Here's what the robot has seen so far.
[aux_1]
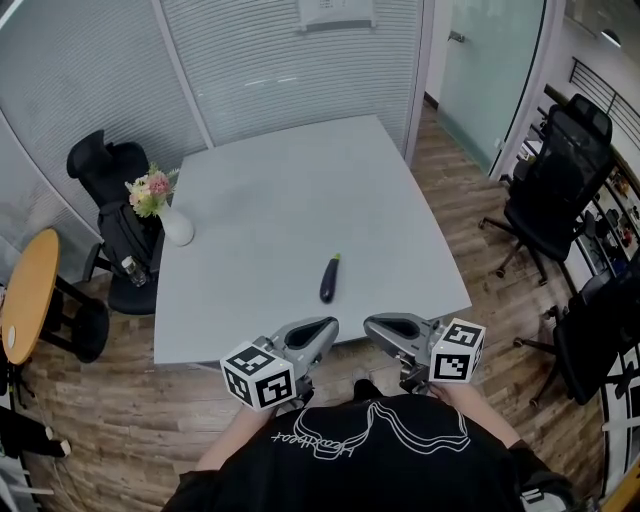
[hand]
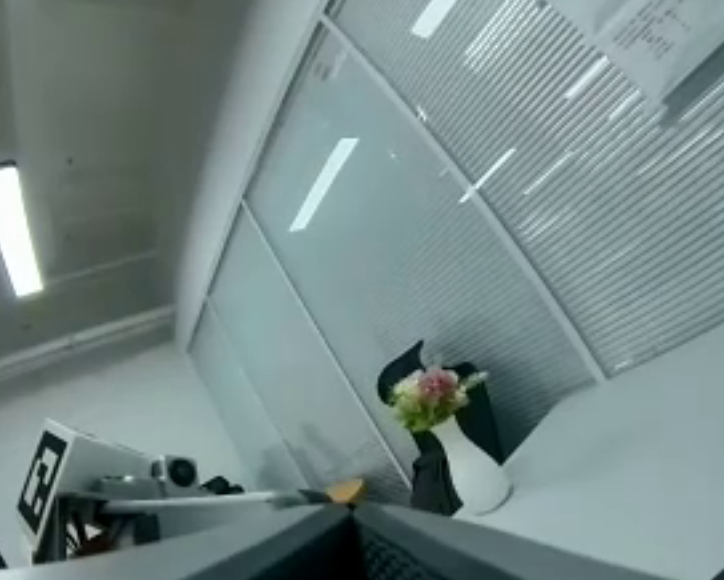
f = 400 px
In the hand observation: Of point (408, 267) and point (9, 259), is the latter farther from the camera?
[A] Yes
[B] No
A

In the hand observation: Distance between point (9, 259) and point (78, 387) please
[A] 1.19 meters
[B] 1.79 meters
B

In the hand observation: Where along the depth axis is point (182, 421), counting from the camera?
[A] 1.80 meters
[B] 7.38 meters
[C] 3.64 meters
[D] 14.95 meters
C

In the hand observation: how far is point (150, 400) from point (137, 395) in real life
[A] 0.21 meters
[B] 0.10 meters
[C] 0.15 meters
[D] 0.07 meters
C

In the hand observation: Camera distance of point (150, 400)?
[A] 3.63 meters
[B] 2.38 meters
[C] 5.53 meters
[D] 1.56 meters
A

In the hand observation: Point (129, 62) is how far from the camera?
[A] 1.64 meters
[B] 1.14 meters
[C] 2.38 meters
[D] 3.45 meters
C

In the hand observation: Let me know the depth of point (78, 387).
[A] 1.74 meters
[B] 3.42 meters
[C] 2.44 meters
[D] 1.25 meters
B

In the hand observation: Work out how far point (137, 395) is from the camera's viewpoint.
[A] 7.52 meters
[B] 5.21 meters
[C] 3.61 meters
C

